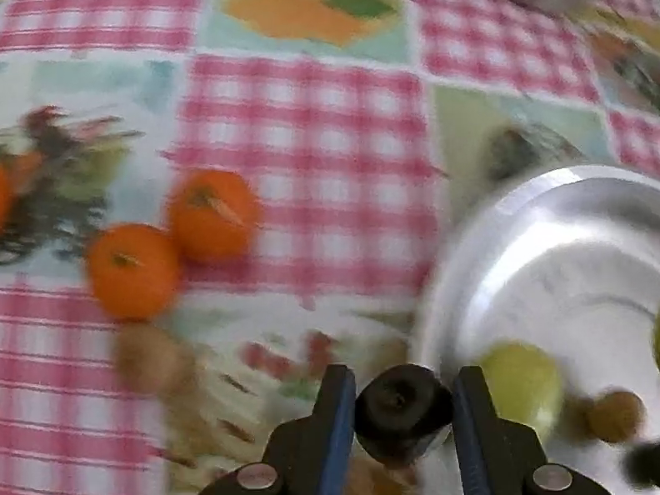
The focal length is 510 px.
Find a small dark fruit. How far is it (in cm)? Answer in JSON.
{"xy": [403, 409], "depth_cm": 11.7}
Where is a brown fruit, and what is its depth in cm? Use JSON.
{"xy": [150, 359], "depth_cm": 15.8}
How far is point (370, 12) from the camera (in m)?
0.275
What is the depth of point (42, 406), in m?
0.154
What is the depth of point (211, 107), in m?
0.224
